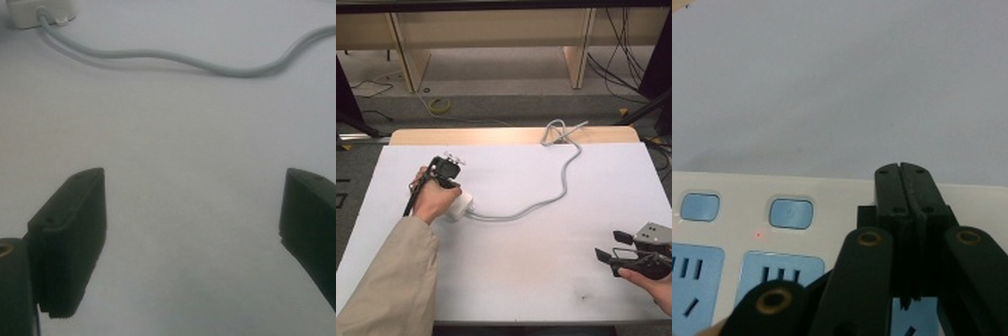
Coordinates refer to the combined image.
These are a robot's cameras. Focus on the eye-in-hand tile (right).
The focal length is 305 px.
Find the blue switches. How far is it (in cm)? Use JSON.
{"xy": [791, 213], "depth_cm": 12.2}
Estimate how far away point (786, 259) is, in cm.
11.7
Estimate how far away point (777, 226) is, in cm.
12.1
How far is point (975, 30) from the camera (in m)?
0.167
